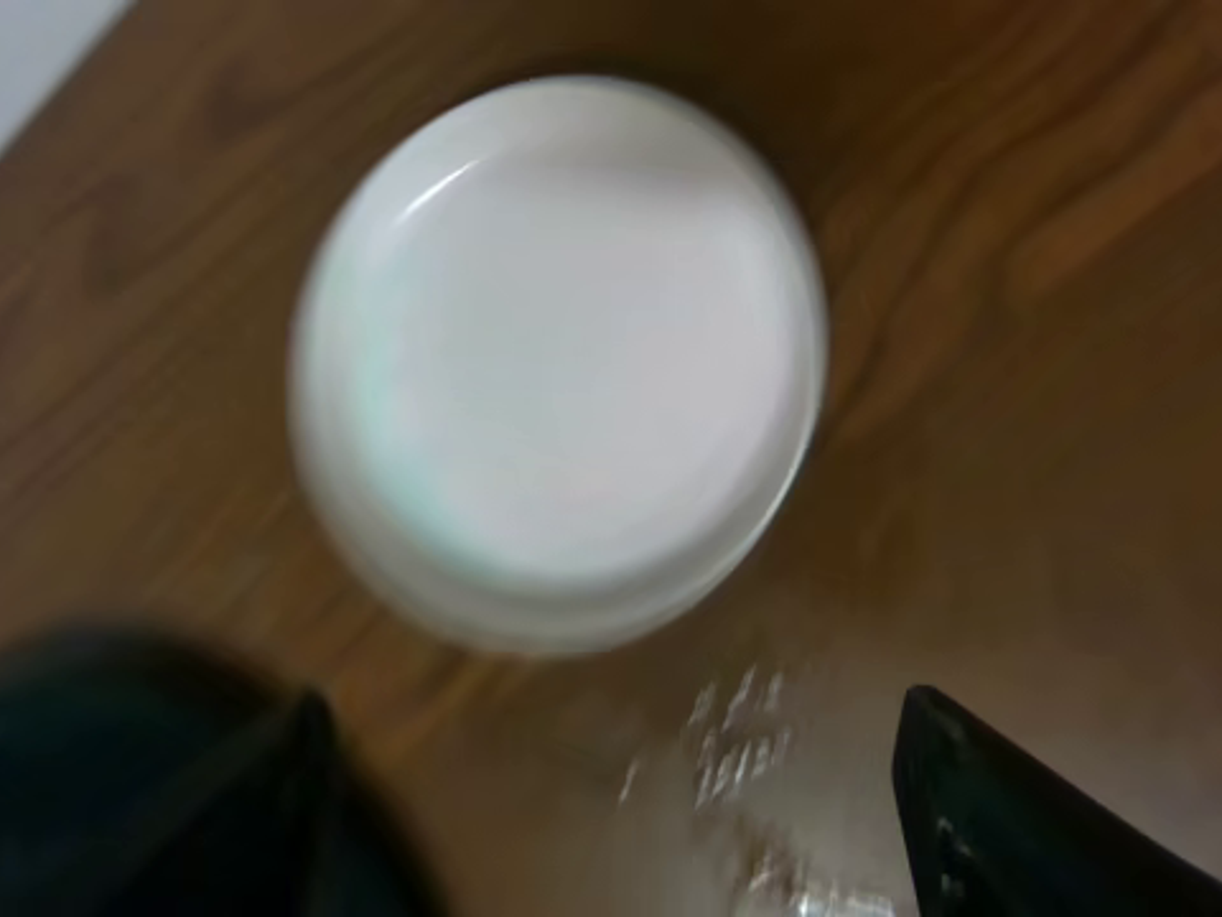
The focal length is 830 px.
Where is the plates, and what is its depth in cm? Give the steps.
Location: (561, 357)
Edges: (557, 77), (557, 655)
Size in pixels = 655 − 77 = 578 px
Real size ≈ 19.8 cm
Distance = focal length × real size / size in pixels = 830 × 19.8 / 578 = 28.4 cm
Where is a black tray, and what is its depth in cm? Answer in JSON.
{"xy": [24, 762], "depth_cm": 37.0}
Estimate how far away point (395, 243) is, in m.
0.30
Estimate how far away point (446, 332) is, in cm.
30.5
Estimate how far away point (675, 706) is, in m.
0.29
